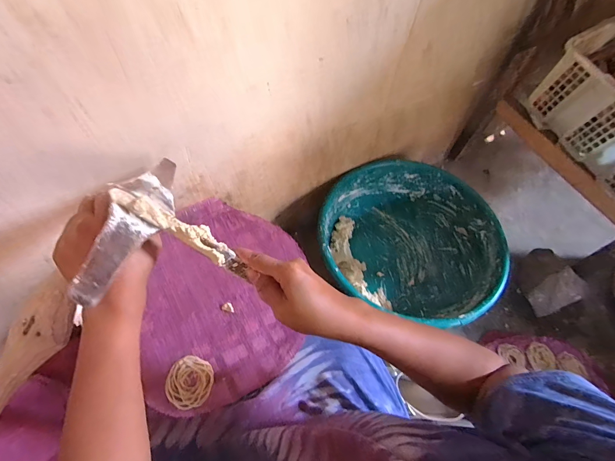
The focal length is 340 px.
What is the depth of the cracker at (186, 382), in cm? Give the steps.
Edges: (189, 355), (189, 410)
Actual size ≈ 8.5 cm
Apparent size = 410 − 355 = 55 px
Distance from the camera = focal length × actual size / apparent size = 340 × 8.5 / 55 = 52.5 cm
